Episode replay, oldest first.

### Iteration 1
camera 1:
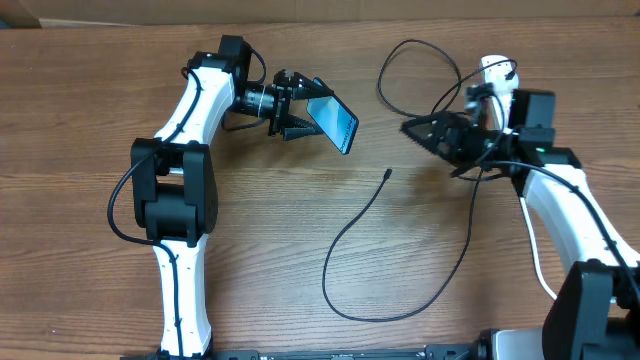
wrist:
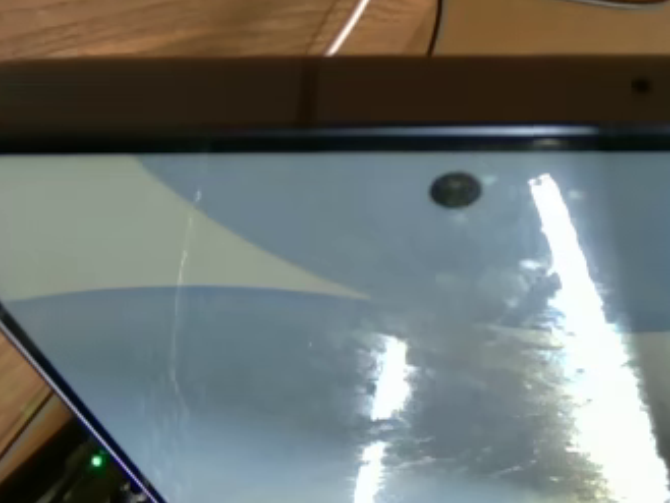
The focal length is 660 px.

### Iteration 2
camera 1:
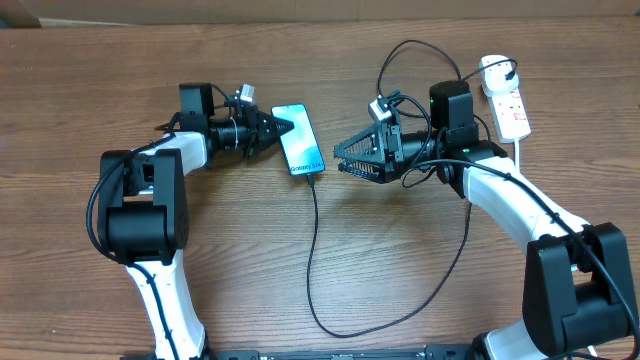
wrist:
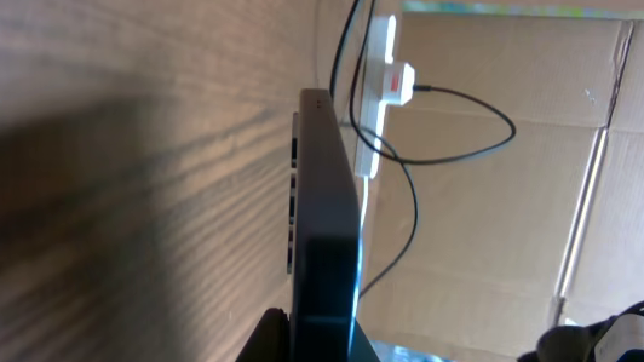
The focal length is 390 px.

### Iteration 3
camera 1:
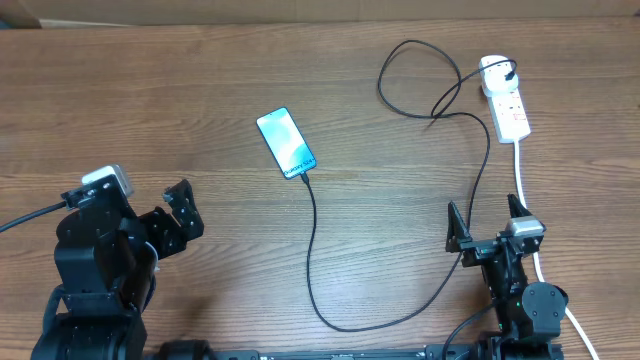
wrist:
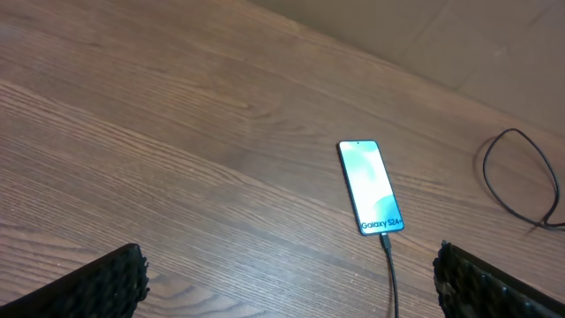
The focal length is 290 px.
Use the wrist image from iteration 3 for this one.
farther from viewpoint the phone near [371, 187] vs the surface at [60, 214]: phone near [371, 187]
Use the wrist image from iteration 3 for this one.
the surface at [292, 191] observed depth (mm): 431
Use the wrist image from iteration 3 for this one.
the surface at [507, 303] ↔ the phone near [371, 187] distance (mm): 400
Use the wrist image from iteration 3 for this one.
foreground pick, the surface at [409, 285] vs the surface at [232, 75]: surface at [409, 285]
